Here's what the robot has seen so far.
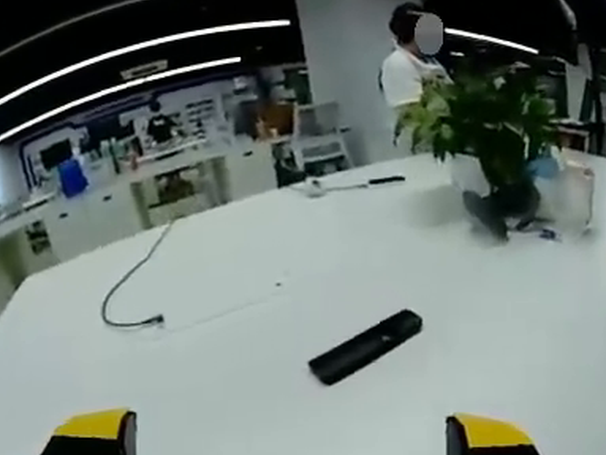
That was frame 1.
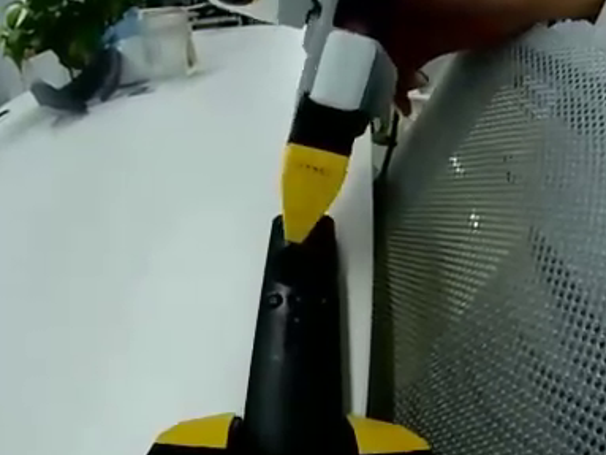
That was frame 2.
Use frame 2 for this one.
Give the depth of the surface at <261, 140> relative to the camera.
roughly 12.3 in
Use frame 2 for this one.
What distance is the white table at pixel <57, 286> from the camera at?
roughly 6.7 in
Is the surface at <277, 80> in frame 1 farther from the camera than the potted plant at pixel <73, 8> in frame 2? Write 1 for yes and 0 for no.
1
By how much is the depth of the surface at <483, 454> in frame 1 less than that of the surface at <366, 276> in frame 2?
4.5 in
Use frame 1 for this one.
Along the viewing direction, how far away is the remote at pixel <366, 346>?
roughly 14.3 in
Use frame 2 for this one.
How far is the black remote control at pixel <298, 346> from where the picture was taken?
roughly 4.6 in
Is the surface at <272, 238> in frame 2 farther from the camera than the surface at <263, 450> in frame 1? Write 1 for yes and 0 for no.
0
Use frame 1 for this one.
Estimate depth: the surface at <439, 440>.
roughly 9.4 in
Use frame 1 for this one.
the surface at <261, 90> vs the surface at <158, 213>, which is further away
the surface at <261, 90>
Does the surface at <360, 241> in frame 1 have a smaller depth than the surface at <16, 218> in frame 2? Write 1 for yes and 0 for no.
0
